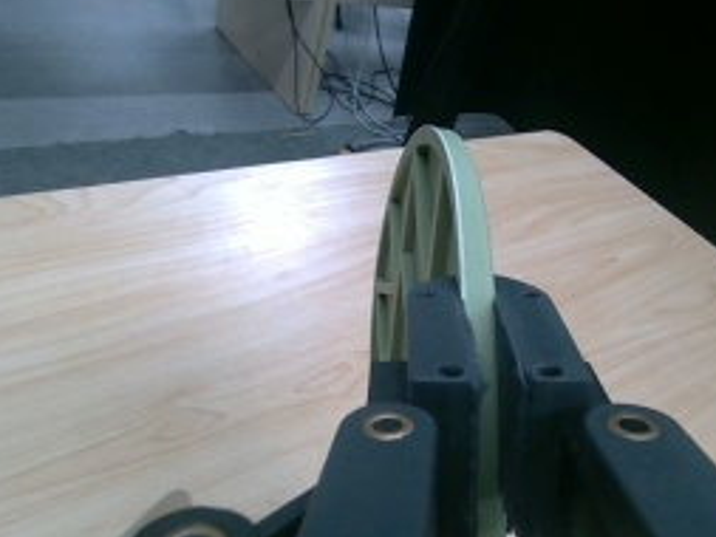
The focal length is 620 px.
The image puts the spot at pixel (131,241) at a depth of 14.5 in.
Between the spot at pixel (72,4) and the spot at pixel (573,72), the nearer to the camera turns out to be the spot at pixel (573,72).
The spot at pixel (584,179) has a depth from the camera of 23.0 in.
